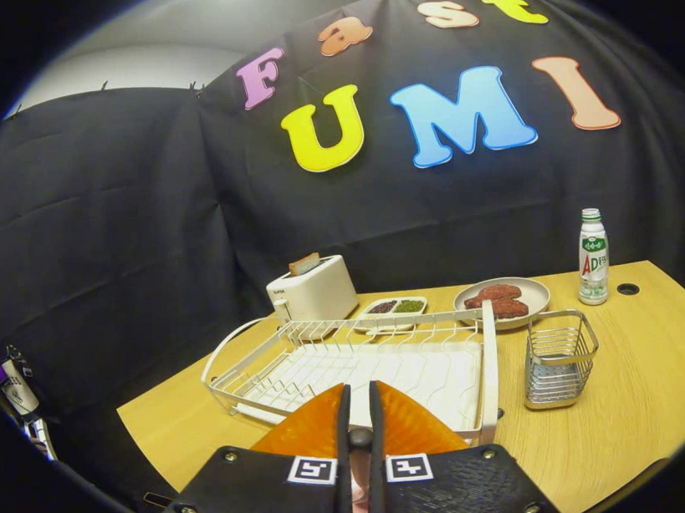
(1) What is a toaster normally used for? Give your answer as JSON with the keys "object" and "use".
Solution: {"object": "toaster", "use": "browning slices of bread"}
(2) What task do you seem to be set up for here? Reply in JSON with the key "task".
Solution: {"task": "handling kitchen items on a table"}
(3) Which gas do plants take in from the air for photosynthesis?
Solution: Plants take in carbon dioxide for photosynthesis.
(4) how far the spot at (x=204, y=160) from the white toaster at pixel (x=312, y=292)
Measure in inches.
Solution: 33.5 in
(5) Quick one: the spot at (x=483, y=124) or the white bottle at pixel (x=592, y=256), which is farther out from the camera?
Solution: The spot at (x=483, y=124)
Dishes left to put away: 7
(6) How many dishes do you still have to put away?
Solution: I still have 7 dishes to put away.
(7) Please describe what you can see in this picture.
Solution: A gripper with orange fingers faces a wooden table holding a white dish rack, a toaster with bread, plates of food, a wire basket and a bottle, with colourful letters on a black curtain behind.
